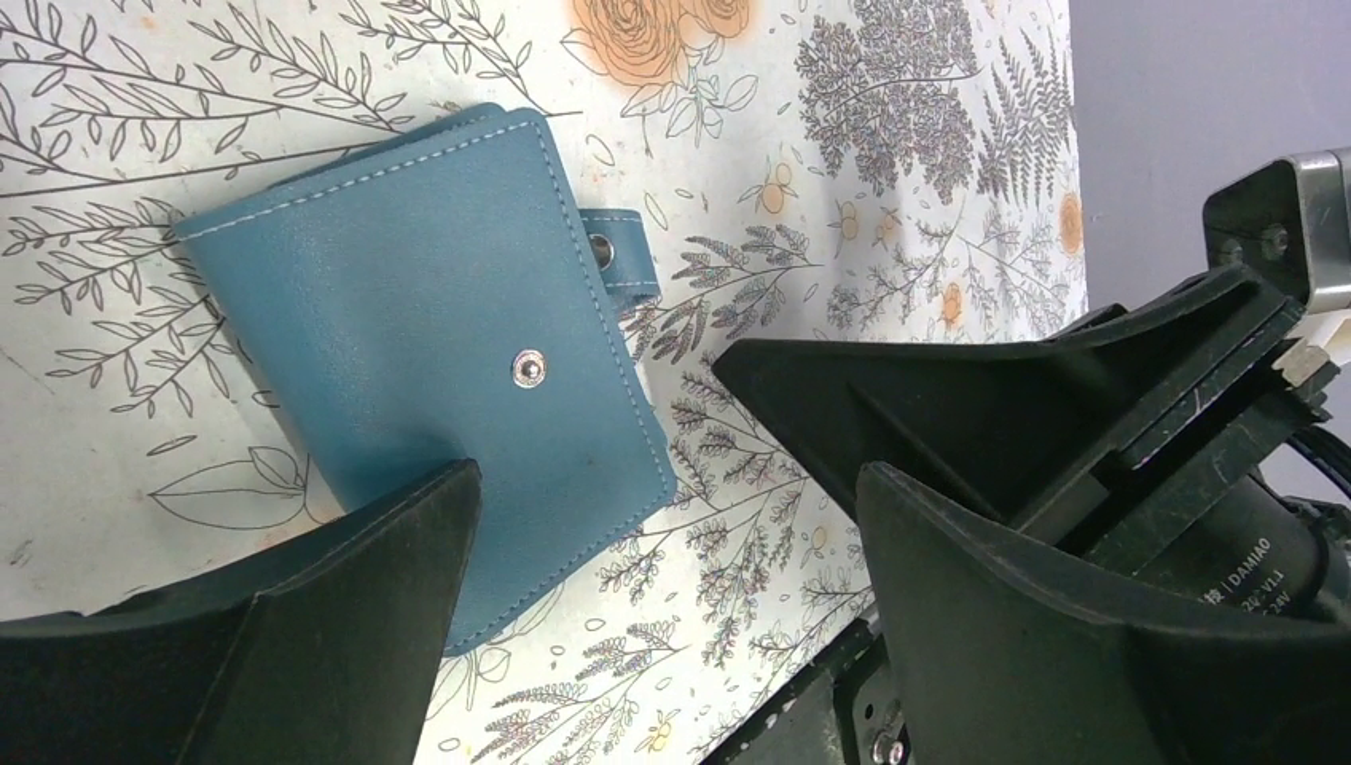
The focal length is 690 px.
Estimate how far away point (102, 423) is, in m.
0.120
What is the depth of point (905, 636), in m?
0.118
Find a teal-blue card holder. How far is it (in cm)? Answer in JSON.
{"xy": [422, 311], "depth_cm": 13.5}
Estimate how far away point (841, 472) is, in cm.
17.3
